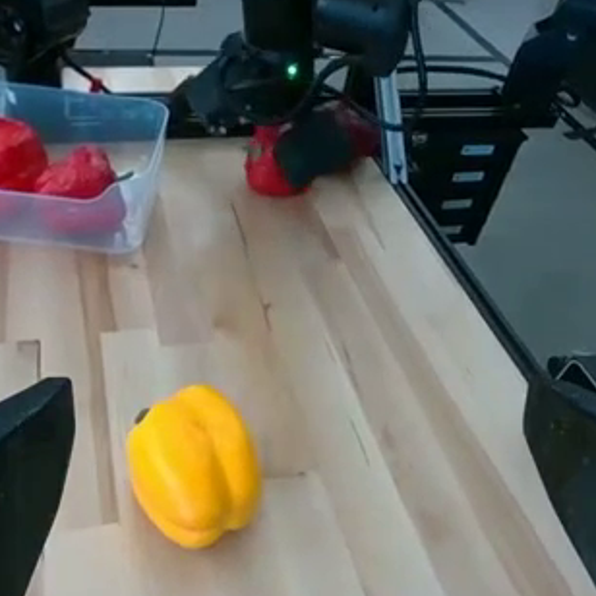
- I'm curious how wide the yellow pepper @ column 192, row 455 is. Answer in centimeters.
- 7 cm
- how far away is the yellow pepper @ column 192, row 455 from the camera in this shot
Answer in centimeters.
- 34 cm
